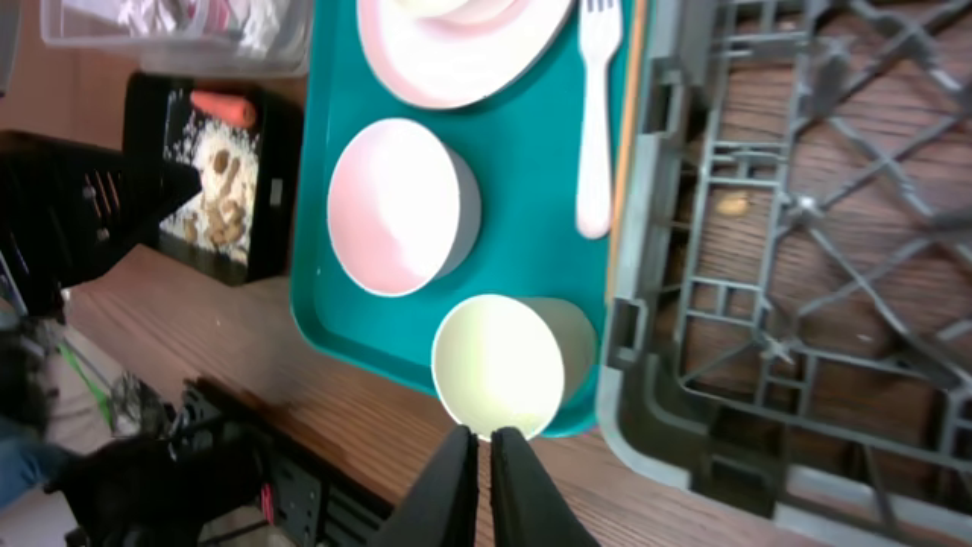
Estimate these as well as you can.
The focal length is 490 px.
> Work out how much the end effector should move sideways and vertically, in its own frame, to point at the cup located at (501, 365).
right by 1.0cm and down by 8.2cm
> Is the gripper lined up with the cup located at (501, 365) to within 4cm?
no
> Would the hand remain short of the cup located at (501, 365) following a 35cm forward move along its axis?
no
